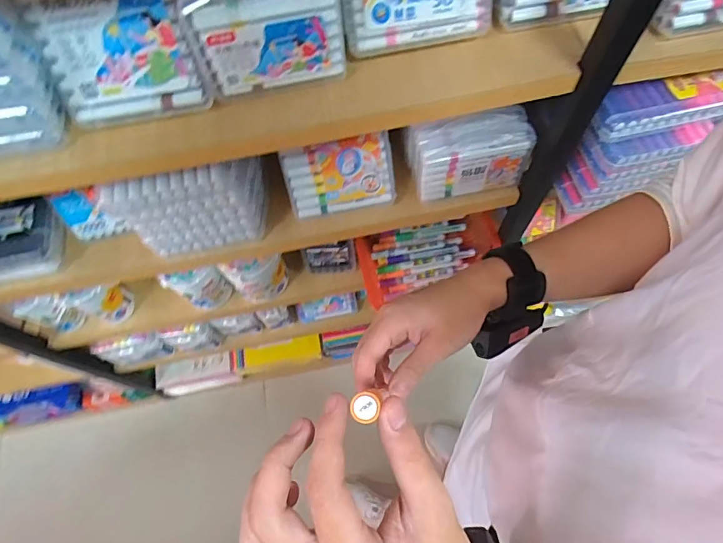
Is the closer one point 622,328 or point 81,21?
point 622,328

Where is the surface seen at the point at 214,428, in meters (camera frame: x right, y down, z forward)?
(-0.446, 0.476, 1.349)

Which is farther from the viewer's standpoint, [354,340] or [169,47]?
[354,340]

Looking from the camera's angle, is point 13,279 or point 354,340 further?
point 354,340

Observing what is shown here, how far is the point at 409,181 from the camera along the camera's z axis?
0.69 meters

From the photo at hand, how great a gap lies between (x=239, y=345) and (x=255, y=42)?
0.83 m

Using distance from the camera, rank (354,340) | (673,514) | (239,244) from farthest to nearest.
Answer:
(354,340) > (239,244) > (673,514)

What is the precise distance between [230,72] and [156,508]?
1.32 metres

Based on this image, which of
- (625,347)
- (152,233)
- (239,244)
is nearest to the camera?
(625,347)

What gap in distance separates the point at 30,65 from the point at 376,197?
419 millimetres

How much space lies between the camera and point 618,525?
0.23m

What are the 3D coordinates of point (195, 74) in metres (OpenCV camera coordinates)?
(-0.166, -0.196, 0.445)

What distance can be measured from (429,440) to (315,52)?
112.1cm

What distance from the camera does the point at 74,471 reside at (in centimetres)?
130.0

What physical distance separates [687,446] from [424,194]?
0.49 meters

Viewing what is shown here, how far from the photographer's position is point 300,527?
0.20 metres

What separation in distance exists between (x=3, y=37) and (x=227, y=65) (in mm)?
178

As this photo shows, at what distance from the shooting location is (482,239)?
0.87 metres

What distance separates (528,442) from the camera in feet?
1.10

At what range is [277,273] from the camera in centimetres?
80.2

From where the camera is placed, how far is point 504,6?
0.48m

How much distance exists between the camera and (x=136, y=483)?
1.32 metres

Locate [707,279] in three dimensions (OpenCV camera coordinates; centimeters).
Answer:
(17.4, 0.4, 22.4)
